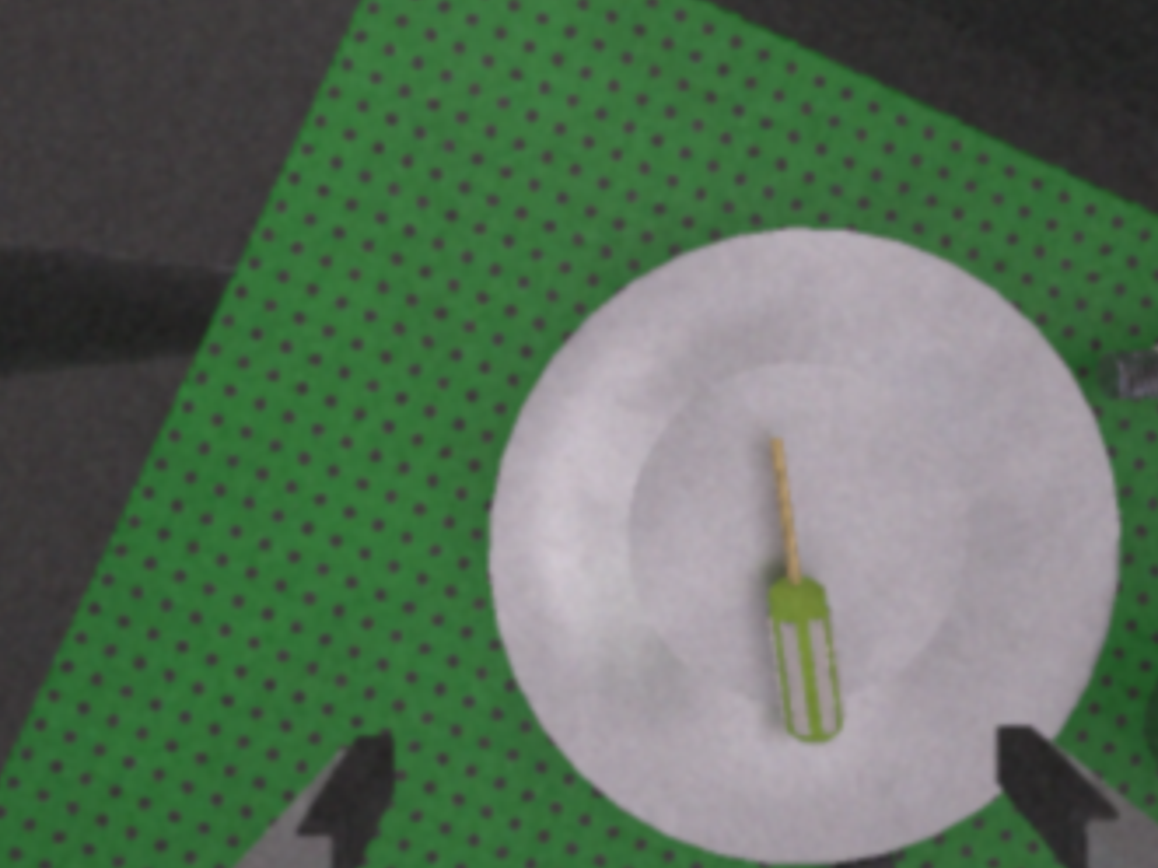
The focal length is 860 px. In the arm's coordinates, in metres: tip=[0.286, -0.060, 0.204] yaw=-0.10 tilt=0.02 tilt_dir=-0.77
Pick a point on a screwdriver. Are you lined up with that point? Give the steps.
Screwdriver: at (802, 635)
Going straight down, the gripper lands at: (645, 490)
Error right in the image ≈ 0.050 m
Error up in the image ≈ -0.043 m
Image right, in the arm's axes = (cos(yaw), sin(yaw)) = (cos(-0.10), sin(-0.10)) = (0.995, -0.100)
Image up, in the arm's axes = (-sin(yaw), cos(yaw)) = (0.100, 0.995)
Move = error right × image right + error up × image up = 0.050 × (0.995, -0.100) + (-0.043) × (0.100, 0.995) = (0.045, -0.048) m
Target = tip + move = (0.286, -0.060) + (0.045, -0.048) = (0.331, -0.108) m
Length of the move = √(0.045² + (-0.048)²) = 0.066 m
Lined up (within 0.02 m)? 0.066 ≥ 0.02, so no
